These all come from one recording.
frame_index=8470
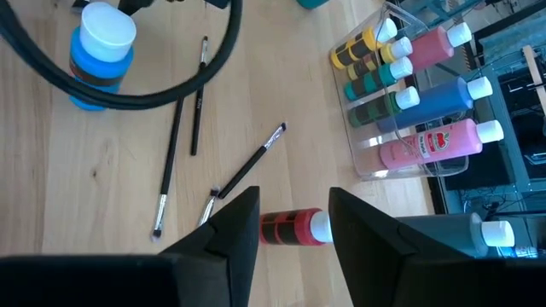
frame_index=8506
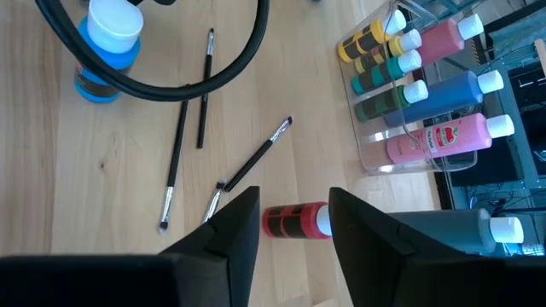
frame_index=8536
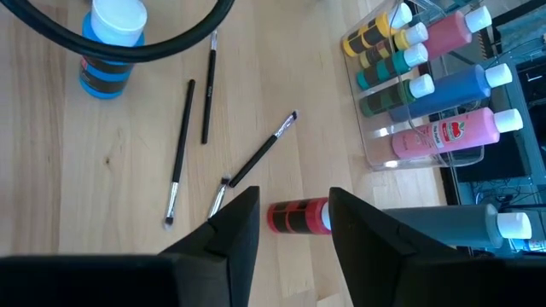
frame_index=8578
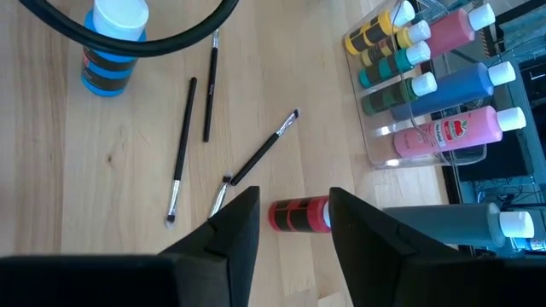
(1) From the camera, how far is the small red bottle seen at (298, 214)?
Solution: ~0.26 m
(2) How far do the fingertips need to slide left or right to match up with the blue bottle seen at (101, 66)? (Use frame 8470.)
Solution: 0.12 m to the left
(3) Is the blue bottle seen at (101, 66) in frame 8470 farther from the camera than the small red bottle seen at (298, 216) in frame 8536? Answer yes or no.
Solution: no
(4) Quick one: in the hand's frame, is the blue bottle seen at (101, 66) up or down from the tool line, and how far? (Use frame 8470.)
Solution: 0.04 m up
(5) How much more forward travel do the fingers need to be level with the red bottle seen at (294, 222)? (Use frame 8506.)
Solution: ~0.12 m
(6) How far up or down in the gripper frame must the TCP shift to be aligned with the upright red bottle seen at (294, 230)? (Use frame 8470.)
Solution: 0.10 m down
